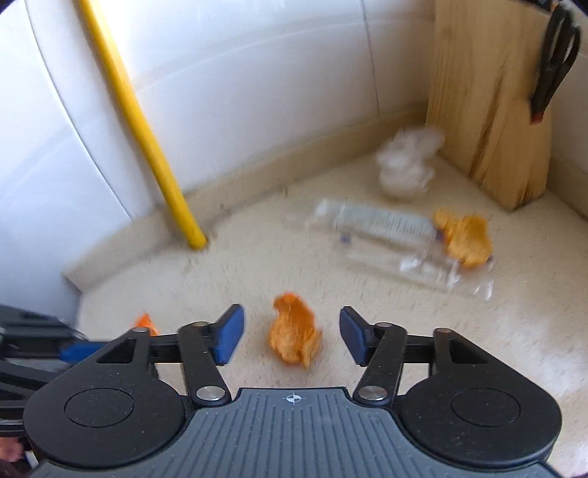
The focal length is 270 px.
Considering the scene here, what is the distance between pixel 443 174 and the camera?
26.1 cm

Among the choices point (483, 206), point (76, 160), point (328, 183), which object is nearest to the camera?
point (76, 160)

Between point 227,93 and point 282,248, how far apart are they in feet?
0.501

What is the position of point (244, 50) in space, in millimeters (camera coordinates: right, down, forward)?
(-44, -166, 179)

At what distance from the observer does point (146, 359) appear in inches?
2.65

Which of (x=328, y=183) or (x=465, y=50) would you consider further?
(x=328, y=183)

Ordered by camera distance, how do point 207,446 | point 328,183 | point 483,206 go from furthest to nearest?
point 328,183, point 483,206, point 207,446

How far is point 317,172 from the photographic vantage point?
29.2 centimetres

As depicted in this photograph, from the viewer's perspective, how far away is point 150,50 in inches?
5.69

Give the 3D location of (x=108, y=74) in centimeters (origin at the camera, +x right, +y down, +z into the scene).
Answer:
(-14.9, -13.8, 14.2)

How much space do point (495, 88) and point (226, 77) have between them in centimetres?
22.8

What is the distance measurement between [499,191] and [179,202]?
30.7 cm

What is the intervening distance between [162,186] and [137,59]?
0.117 metres

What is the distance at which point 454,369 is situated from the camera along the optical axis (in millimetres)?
62

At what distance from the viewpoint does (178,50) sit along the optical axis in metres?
0.156

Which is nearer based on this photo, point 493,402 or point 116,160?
point 493,402

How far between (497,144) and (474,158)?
4.0 cm

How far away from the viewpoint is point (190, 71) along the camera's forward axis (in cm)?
17.3

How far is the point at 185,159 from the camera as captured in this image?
0.738 ft

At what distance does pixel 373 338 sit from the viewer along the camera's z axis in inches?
3.59

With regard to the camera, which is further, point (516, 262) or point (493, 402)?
point (516, 262)

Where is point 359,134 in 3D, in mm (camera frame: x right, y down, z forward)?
(69, -133, 286)

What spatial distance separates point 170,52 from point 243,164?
0.132 metres
